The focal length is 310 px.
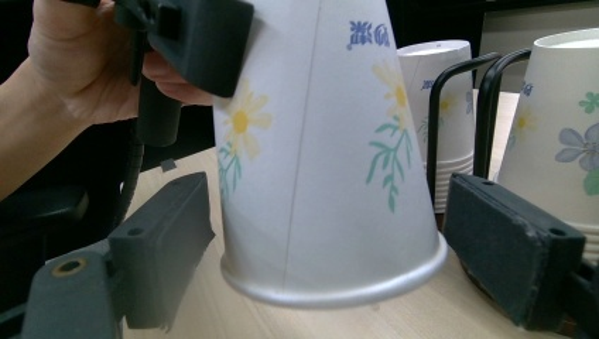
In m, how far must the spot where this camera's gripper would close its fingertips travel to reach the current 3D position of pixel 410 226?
0.042

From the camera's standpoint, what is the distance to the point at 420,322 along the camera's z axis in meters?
0.180

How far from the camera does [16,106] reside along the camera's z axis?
0.196 m

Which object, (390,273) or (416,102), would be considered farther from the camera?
(416,102)

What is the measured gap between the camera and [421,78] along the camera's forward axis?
0.210m

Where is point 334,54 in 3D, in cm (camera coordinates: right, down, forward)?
(0.8, -2.6, 6.9)

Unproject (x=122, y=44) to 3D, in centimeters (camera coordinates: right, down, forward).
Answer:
(-10.2, -7.2, 17.6)

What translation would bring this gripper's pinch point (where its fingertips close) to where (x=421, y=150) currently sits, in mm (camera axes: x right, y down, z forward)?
(82, -20, 116)

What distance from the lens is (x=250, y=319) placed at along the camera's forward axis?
20.3 cm

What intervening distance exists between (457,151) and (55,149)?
29.4 cm

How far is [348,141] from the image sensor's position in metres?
0.071

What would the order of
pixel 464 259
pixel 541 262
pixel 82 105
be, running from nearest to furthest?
pixel 541 262, pixel 464 259, pixel 82 105

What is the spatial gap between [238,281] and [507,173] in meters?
0.160

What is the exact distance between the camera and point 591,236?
0.464ft

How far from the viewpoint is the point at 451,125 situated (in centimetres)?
21.7

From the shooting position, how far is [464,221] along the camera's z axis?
0.287 ft

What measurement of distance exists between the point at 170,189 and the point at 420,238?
6.8 cm

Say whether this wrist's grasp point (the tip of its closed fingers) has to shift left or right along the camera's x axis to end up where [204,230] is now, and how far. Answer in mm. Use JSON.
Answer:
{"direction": "left", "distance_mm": 36}

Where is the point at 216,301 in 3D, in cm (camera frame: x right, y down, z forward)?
(-6.0, 9.7, 22.3)

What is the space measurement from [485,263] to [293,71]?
6.9 cm

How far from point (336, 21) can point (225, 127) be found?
0.122ft

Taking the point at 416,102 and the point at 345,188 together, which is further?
the point at 416,102

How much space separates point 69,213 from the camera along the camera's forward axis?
12.09 inches

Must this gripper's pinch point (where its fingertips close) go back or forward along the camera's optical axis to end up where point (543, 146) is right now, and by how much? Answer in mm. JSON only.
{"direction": "forward", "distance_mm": 32}

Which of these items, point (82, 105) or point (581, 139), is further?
point (82, 105)

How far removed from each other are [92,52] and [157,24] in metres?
0.123

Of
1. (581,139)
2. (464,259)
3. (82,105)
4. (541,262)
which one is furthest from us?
(82,105)
